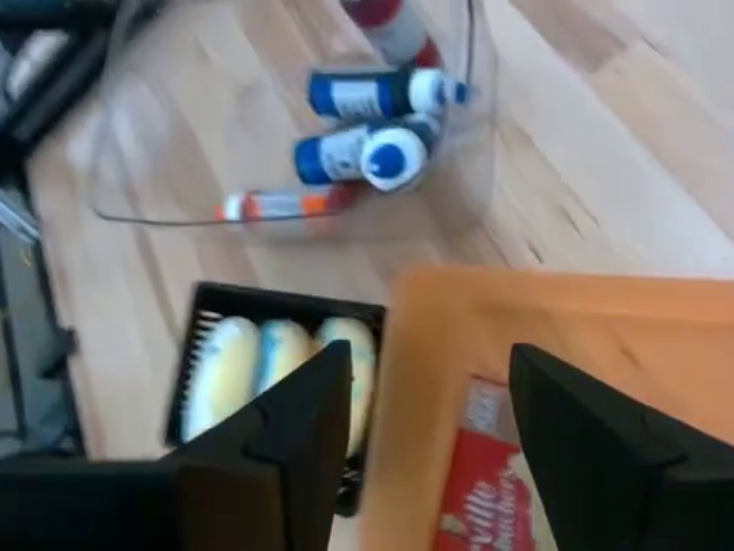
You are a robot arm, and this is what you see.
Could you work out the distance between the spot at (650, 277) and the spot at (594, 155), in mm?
approx. 87 millimetres

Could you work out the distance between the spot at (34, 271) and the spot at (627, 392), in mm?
approx. 583 millimetres

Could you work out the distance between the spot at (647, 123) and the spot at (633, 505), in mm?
approx. 275 millimetres

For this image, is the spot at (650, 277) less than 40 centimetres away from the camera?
yes

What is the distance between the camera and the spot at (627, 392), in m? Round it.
approx. 0.26 metres

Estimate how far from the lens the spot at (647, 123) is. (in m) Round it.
approx. 0.28 metres

